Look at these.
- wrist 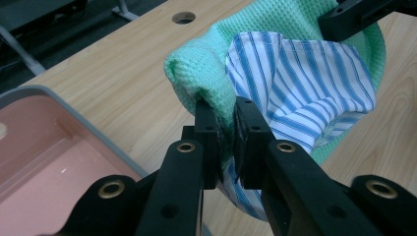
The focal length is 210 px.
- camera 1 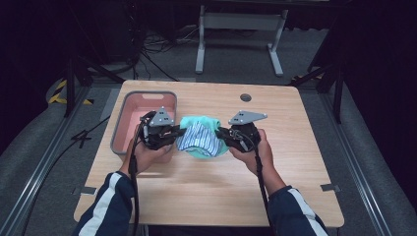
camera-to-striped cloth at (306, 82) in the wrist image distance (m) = 0.134
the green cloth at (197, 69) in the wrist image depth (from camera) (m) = 0.095
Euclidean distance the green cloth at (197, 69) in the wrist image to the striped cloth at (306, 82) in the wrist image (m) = 0.077
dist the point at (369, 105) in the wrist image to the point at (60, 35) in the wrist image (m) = 2.030
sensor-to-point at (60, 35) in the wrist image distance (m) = 1.620
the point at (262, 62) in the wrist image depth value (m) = 0.122
